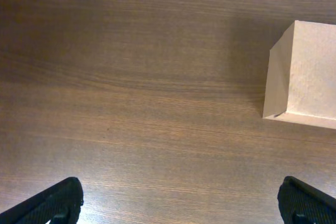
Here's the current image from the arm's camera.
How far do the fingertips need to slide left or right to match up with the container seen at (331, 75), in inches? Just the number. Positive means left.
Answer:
-7.9
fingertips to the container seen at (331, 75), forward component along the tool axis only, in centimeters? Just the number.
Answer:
20.1
